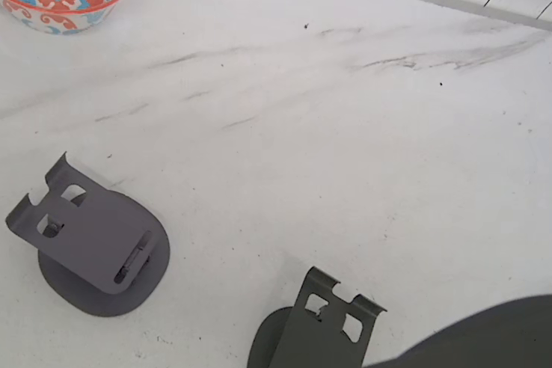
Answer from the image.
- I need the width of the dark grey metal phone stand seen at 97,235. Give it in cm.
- 9.0 centimeters.
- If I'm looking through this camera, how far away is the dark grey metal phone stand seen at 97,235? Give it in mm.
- 323 millimeters.
